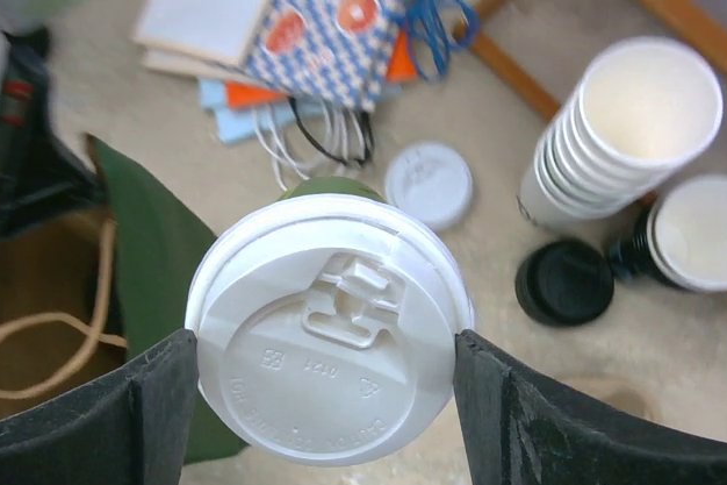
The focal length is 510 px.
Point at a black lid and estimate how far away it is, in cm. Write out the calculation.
Pixel: (566, 287)
Edges: (516, 283), (613, 283)
Apparent size = 613 − 516 = 97 px
Actual size ≈ 8.9 cm
Distance = focal length × actual size ÷ apparent size = 510 × 8.9 ÷ 97 = 46.8 cm
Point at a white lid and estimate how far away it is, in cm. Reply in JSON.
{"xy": [330, 308], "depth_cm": 14.2}
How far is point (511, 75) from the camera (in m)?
0.525
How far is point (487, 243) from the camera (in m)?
0.530
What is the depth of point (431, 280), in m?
0.140
